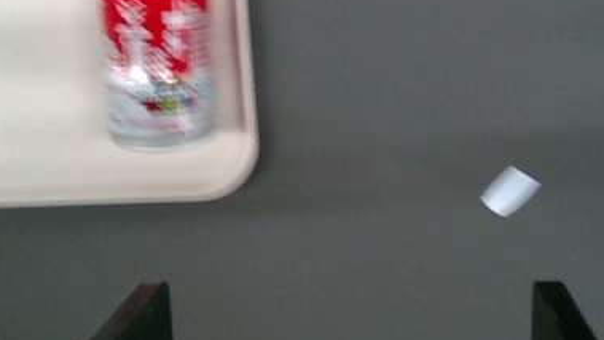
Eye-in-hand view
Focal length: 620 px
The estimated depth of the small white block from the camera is 36.4 centimetres.
